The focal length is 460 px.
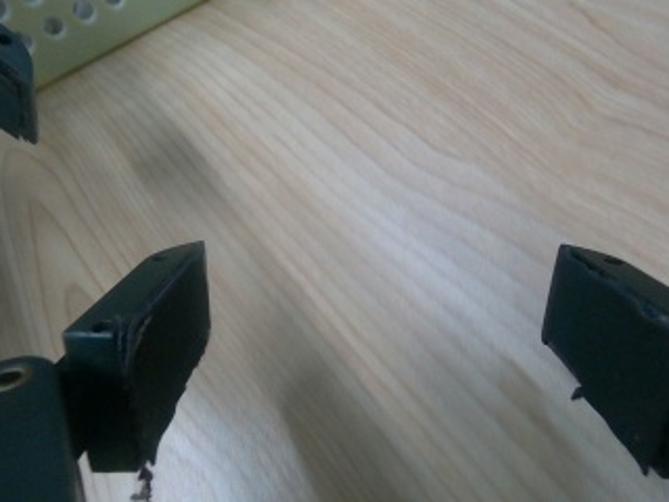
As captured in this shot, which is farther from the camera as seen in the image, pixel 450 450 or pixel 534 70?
pixel 534 70

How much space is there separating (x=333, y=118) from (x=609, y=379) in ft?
0.436

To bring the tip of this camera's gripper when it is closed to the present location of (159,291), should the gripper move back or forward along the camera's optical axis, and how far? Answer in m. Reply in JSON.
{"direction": "back", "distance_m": 0.039}

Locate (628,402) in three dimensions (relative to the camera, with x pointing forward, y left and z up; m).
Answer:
(0.071, -0.046, -0.024)

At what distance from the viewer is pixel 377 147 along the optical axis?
0.165 m

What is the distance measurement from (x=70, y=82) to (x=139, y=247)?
11.5cm

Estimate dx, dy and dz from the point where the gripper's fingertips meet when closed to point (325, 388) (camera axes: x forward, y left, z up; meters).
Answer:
(0.010, 0.011, -0.031)

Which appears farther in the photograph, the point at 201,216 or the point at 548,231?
the point at 201,216

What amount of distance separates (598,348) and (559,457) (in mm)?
44

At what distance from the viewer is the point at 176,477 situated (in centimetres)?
11.6

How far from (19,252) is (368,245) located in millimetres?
126

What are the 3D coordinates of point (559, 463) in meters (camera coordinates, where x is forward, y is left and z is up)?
(0.106, -0.052, -0.050)

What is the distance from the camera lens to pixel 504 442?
110 mm

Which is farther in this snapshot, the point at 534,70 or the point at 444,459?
the point at 534,70

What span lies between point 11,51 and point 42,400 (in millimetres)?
87

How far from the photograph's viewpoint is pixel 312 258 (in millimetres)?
145

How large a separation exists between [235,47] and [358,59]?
2.39 inches

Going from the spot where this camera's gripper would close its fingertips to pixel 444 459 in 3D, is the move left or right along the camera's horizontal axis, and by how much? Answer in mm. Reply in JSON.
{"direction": "right", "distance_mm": 18}

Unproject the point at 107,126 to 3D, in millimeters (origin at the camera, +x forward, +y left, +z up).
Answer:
(194, 98, 53)

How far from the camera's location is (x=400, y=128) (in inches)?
6.61

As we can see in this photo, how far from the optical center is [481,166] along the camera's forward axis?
0.504ft

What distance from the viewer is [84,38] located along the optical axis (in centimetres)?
21.1

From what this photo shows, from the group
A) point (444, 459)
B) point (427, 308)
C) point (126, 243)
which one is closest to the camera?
point (444, 459)

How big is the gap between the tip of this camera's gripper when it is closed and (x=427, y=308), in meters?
0.027

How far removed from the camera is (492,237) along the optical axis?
0.456 feet

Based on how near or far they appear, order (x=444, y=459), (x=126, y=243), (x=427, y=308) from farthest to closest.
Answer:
1. (x=126, y=243)
2. (x=427, y=308)
3. (x=444, y=459)

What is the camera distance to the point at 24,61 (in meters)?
0.102
